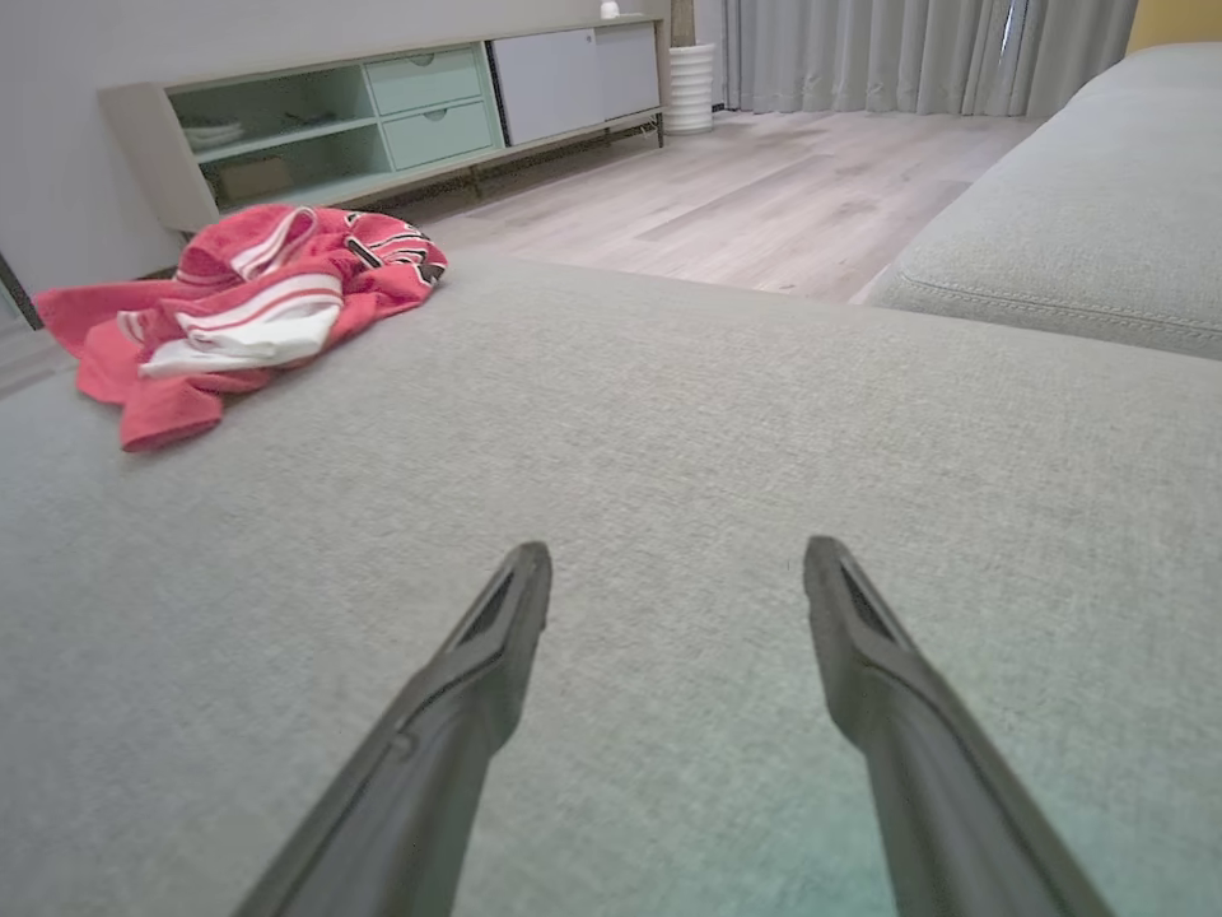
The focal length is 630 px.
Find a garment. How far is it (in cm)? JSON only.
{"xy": [236, 299], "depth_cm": 32.3}
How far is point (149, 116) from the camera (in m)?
1.472
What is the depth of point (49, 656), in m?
0.196
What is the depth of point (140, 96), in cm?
144.3
